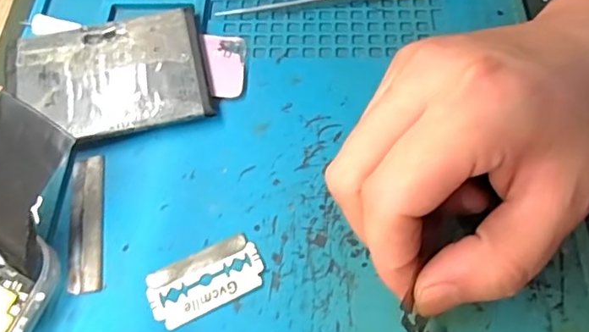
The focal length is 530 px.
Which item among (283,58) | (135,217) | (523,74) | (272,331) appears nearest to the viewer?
(523,74)

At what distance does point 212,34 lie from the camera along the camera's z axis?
0.262 metres

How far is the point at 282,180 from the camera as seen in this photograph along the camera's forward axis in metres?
0.222

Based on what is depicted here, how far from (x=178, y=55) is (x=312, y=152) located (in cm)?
7.7

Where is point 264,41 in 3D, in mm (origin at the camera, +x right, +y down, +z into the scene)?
(-15, -62, 257)

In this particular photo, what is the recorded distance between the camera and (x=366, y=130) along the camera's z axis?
176 millimetres

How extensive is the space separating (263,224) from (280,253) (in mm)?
14

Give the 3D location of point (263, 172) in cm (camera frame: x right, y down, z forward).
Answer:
(-1.3, 0.2, 22.4)

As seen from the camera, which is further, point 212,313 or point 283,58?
point 283,58

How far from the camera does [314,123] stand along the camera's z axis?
234 millimetres

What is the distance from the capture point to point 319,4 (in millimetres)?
263

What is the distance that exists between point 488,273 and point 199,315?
101 millimetres

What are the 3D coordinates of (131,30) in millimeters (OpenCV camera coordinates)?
(-78, -65, 248)

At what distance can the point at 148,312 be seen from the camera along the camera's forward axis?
19.8cm

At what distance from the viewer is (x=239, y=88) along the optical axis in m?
0.240

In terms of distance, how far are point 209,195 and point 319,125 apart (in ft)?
0.185

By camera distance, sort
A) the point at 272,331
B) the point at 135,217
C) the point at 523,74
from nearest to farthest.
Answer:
the point at 523,74 < the point at 272,331 < the point at 135,217

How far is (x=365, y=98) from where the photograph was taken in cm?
23.8

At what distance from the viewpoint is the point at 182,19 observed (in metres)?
0.251

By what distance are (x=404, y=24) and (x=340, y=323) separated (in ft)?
0.478

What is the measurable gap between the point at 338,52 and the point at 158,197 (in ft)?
0.351

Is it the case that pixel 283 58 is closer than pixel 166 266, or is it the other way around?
pixel 166 266
